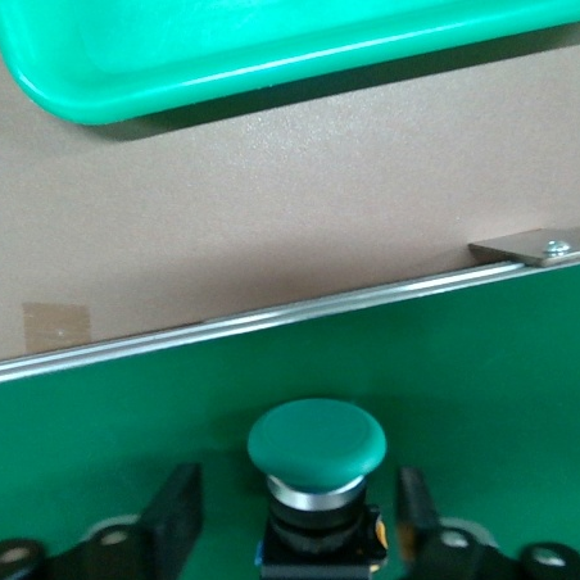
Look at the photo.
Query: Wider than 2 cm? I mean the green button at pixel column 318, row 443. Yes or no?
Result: Yes.
